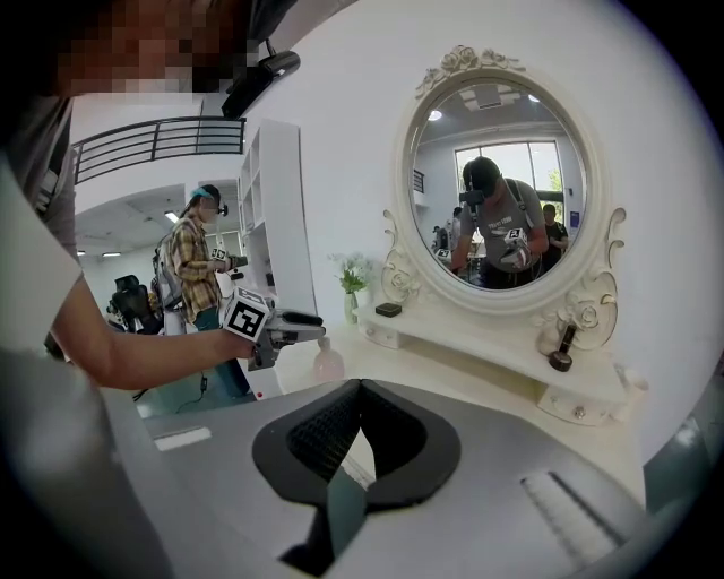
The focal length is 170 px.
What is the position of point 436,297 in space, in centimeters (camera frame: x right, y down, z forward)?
(21.1, 1.9, 47.9)

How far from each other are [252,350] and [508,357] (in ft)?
1.70

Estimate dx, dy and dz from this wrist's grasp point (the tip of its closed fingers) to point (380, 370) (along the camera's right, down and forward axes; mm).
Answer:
(50, 152, 312)

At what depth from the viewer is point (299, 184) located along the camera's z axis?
962 millimetres

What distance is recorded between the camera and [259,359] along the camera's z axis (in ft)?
1.00

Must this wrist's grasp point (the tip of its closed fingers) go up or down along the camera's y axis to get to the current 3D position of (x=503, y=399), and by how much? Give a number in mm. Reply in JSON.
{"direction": "down", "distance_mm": 175}

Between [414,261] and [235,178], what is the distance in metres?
3.34

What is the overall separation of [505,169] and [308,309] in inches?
48.66

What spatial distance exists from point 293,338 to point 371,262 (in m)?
0.43

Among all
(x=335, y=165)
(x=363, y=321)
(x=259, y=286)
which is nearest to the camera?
(x=363, y=321)

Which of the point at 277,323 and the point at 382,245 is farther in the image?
the point at 382,245

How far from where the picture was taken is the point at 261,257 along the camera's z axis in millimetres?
1451

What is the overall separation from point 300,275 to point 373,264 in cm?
64.7

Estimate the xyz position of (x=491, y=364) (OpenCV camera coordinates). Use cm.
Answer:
(33.7, 19.4, 37.0)

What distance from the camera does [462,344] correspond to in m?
0.34

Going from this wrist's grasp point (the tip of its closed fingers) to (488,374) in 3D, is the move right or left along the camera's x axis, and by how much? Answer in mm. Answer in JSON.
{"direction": "right", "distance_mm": 310}

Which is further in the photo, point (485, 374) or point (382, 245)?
point (382, 245)

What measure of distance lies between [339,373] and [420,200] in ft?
1.72

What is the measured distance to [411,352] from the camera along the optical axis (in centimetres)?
47.3

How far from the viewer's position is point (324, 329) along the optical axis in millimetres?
347

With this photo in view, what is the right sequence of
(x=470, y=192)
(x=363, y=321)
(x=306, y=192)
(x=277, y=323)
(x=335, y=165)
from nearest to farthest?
(x=277, y=323), (x=470, y=192), (x=363, y=321), (x=335, y=165), (x=306, y=192)

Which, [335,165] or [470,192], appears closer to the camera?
[470,192]

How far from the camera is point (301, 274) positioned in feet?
3.62

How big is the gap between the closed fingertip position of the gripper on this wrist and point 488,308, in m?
0.41

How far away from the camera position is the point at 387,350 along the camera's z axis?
19.60 inches

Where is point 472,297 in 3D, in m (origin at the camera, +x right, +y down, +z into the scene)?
(0.276, 0.017, 0.394)

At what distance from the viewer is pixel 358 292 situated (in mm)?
726
